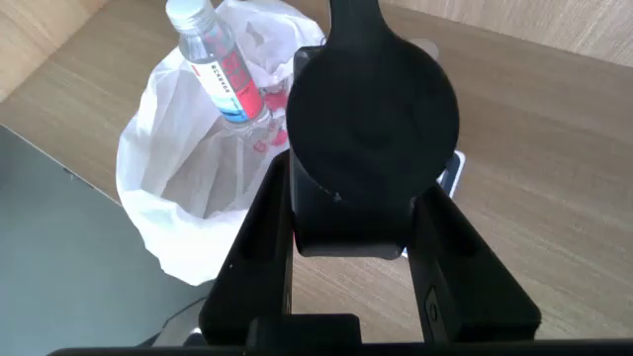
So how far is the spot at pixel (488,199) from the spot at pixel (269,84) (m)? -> around 0.312 m
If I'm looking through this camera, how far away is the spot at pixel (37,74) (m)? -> around 0.568 m
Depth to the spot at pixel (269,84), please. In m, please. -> around 0.438 m
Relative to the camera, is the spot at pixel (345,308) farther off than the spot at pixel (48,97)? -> no
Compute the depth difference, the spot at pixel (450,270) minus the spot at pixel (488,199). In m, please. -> around -0.297 m
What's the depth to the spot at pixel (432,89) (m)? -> around 0.067 m
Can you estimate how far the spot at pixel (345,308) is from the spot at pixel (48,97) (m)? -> around 0.601 m
